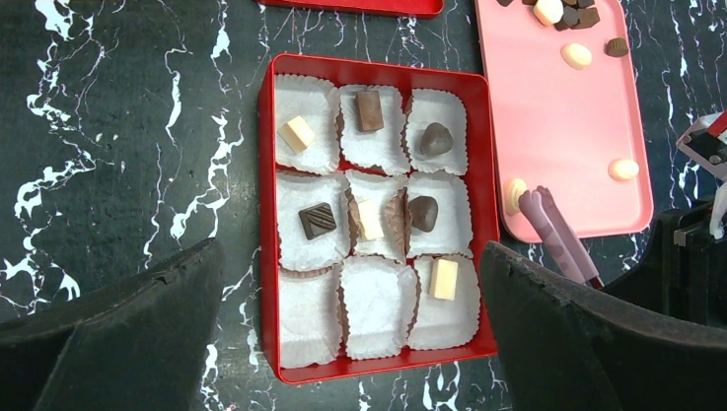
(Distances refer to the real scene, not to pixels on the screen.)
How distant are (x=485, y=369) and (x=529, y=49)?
353mm

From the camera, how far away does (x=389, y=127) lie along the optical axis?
0.40 m

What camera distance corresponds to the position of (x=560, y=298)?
9.2 centimetres

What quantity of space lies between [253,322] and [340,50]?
0.860 ft

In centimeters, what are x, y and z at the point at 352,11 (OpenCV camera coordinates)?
(-1.1, -19.1, 41.4)

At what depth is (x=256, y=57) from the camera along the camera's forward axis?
0.38 meters

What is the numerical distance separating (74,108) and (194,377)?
0.30 m

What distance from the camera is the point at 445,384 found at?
1.345ft

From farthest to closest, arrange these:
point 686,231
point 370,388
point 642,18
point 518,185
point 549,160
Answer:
point 642,18, point 549,160, point 518,185, point 370,388, point 686,231

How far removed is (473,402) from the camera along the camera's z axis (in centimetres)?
41.9

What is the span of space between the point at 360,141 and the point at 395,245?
0.332 ft

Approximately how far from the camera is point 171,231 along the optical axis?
0.34m

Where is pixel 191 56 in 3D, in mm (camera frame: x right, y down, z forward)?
(-147, -127, 359)

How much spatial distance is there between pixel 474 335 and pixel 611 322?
34.9 centimetres

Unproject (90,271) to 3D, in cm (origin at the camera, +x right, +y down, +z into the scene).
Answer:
(-20.7, 5.0, 31.8)

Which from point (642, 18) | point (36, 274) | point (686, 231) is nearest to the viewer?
point (686, 231)

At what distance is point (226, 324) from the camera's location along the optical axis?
13.69 inches

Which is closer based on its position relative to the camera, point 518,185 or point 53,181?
point 53,181

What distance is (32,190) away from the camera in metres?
0.31

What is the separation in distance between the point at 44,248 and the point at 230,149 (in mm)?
155

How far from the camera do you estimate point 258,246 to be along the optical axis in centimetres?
36.3

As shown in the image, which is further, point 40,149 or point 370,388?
point 370,388
